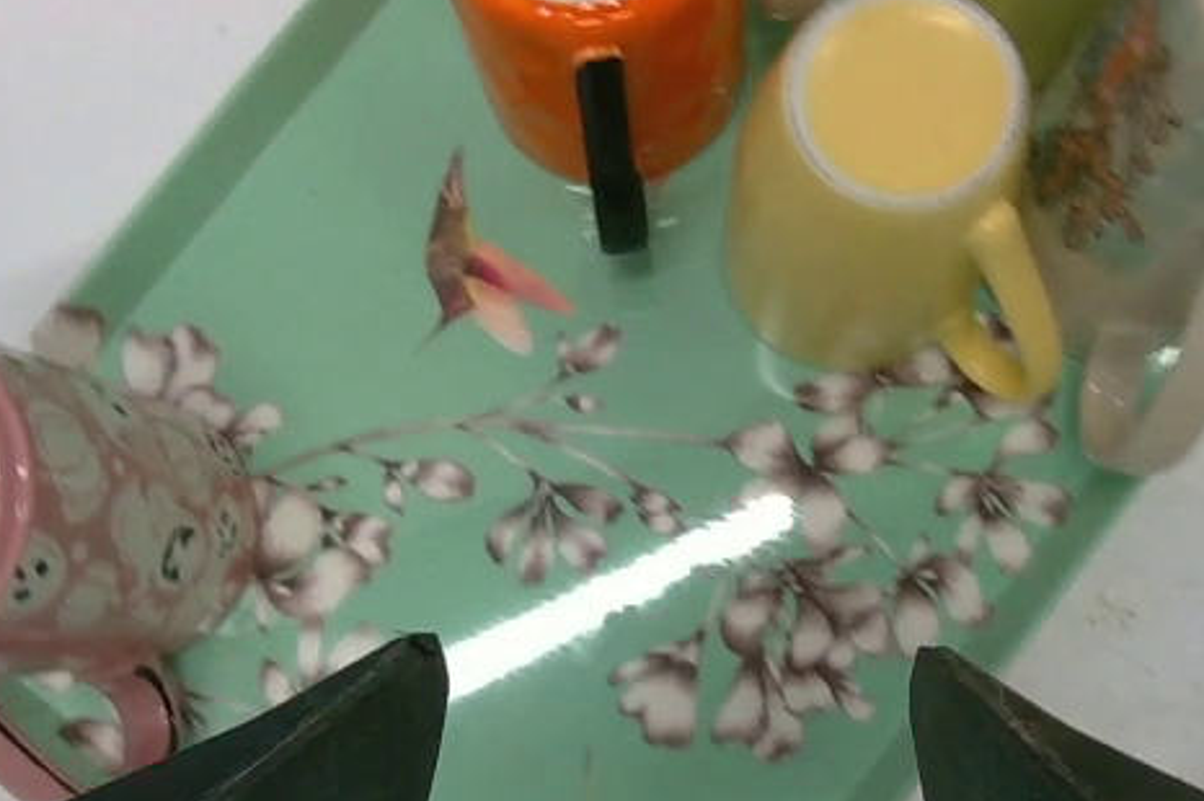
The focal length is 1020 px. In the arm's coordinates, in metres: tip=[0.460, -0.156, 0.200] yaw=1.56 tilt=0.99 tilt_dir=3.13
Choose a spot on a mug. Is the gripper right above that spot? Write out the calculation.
Mug: pixel (71, 523)
Where the gripper would land: (695, 659)
Offset right in the picture: about -0.142 m
Offset up in the picture: about 0.030 m
Picture right, in the arm's axes = (cos(yaw), sin(yaw)) = (cos(1.56), sin(1.56)) = (0.011, 1.000)
Picture up, in the arm's axes = (-sin(yaw), cos(yaw)) = (-1.000, 0.011)
Move = offset right * picture right + offset up * picture up = -0.142 * (0.011, 1.000) + 0.030 * (-1.000, 0.011) = (-0.032, -0.142) m
Target = tip + move = (0.460, -0.156) + (-0.032, -0.142) = (0.428, -0.298) m
Distance to move = sqrt((-0.032)^2 + (-0.142)^2) = 0.146 m
Lined up (within 0.02 m)? 0.146 >= 0.02, so no
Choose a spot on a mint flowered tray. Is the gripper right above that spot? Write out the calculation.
Mint flowered tray: pixel (685, 549)
Where the gripper would land: (695, 659)
Offset right in the picture: about -0.003 m
Offset up in the picture: about 0.035 m
Picture right, in the arm's axes = (cos(yaw), sin(yaw)) = (cos(1.56), sin(1.56)) = (0.011, 1.000)
Picture up, in the arm's axes = (-sin(yaw), cos(yaw)) = (-1.000, 0.011)
Move = offset right * picture right + offset up * picture up = -0.003 * (0.011, 1.000) + 0.035 * (-1.000, 0.011) = (-0.035, -0.003) m
Target = tip + move = (0.460, -0.156) + (-0.035, -0.003) = (0.425, -0.159) m
Distance to move = sqrt((-0.035)^2 + (-0.003)^2) = 0.035 m
Lined up (within 0.02 m)? 0.035 >= 0.02, so no
